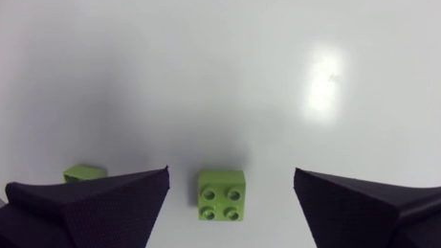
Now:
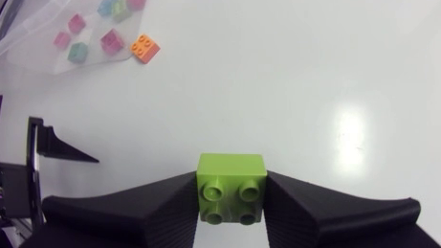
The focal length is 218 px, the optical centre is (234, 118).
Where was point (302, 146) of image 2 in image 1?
[347, 59]
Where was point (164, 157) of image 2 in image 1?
[116, 42]
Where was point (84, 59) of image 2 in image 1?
out of view
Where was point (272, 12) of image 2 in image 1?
out of view
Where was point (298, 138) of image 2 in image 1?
[344, 46]
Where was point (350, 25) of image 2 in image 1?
out of view
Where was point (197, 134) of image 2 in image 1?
[181, 6]
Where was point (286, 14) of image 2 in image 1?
out of view
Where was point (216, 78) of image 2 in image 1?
out of view
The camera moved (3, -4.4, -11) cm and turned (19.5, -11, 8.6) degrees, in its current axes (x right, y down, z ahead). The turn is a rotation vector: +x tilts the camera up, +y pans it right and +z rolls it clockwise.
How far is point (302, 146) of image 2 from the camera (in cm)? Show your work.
In image 1: (347, 59)
Lens distortion: too large to triangulate
Depth by eye: about 24.7 cm
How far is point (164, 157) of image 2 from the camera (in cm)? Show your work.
In image 1: (116, 42)
Lens distortion: too large to triangulate
Depth by eye: about 26.8 cm
